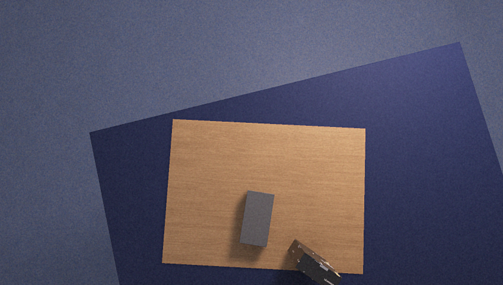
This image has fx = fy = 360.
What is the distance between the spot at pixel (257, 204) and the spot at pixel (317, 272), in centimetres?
26

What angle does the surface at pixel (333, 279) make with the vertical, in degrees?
90

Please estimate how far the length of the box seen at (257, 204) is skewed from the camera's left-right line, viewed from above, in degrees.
81

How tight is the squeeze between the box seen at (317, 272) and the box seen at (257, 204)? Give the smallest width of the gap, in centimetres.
6

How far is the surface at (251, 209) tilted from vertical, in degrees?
90

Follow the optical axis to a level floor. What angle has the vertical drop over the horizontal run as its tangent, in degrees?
84

